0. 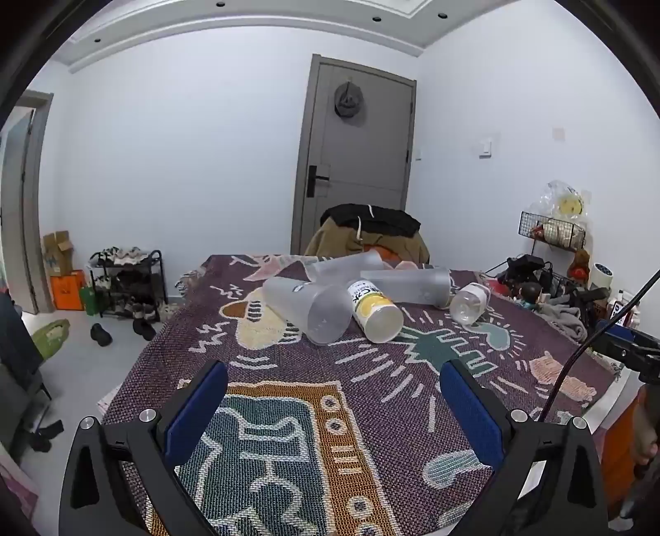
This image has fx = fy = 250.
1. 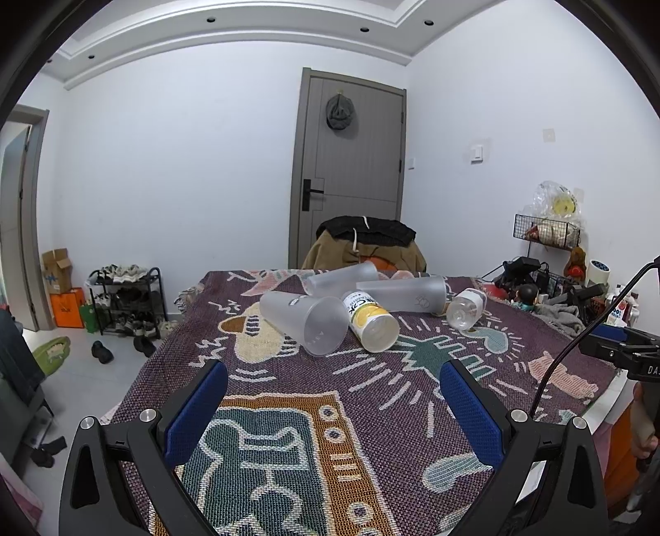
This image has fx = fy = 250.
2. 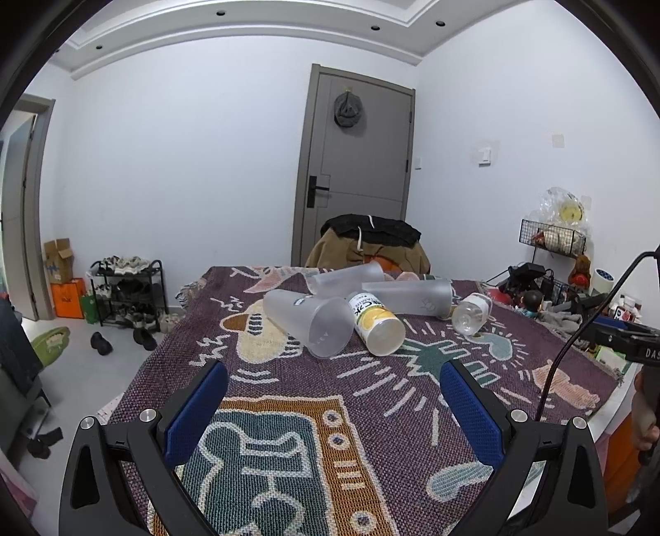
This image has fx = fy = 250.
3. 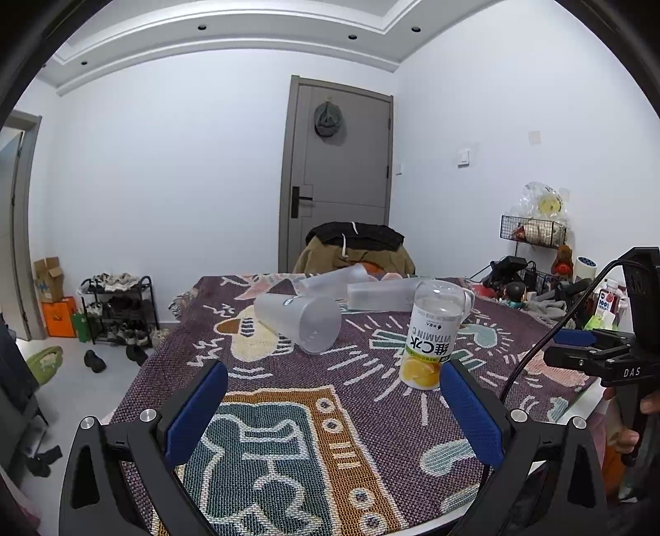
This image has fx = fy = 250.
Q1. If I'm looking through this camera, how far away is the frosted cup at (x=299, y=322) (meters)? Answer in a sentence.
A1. The range from the camera to the frosted cup at (x=299, y=322) is 0.331 meters.

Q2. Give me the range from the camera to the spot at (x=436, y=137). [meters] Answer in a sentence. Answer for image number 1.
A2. The range from the camera to the spot at (x=436, y=137) is 1.385 meters.

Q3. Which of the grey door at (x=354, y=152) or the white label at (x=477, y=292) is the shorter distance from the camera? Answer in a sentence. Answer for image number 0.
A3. Comparing how far the grey door at (x=354, y=152) and the white label at (x=477, y=292) are from the camera, the nearer is the white label.

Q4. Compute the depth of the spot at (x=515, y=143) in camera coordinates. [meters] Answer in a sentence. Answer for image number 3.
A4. From the lens, the spot at (x=515, y=143) is about 0.790 meters away.

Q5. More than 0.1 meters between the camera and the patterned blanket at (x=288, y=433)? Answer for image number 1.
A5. yes

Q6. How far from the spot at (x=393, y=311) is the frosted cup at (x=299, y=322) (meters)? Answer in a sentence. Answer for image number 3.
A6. A straight line from the frosted cup at (x=299, y=322) to the spot at (x=393, y=311) would be 0.268 meters long.

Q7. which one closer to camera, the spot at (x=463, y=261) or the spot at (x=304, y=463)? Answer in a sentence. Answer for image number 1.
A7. Between the spot at (x=463, y=261) and the spot at (x=304, y=463), the one more in the foreground is the spot at (x=304, y=463).

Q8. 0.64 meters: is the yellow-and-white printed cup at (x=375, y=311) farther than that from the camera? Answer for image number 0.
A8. no

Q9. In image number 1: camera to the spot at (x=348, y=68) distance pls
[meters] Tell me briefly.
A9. The spot at (x=348, y=68) sits 1.453 meters from the camera.

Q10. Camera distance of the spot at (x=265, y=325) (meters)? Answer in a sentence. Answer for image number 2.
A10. Relative to the camera, the spot at (x=265, y=325) sits at a depth of 0.409 meters.

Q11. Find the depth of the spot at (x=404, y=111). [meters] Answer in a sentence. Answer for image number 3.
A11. The camera is separated from the spot at (x=404, y=111) by 1.586 meters.

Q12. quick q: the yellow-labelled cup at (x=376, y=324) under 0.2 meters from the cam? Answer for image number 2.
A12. no

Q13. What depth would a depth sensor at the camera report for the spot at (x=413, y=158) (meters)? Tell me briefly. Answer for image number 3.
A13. The spot at (x=413, y=158) sits 1.597 meters from the camera.

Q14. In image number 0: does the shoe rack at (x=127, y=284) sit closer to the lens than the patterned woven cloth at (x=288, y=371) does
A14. no

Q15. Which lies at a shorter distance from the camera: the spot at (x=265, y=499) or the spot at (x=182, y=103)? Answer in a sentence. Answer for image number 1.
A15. For the spot at (x=265, y=499) versus the spot at (x=182, y=103), closer to the camera is the spot at (x=265, y=499).

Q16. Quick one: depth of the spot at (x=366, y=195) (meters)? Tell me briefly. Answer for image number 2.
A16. The spot at (x=366, y=195) sits 1.825 meters from the camera.

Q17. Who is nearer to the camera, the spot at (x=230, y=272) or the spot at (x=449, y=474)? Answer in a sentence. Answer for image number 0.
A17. Of the spot at (x=230, y=272) and the spot at (x=449, y=474), the shallower in depth is the spot at (x=449, y=474).

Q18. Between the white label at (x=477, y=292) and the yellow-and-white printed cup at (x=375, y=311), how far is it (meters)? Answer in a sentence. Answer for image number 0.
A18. The distance from the yellow-and-white printed cup at (x=375, y=311) to the white label at (x=477, y=292) is 0.245 meters.

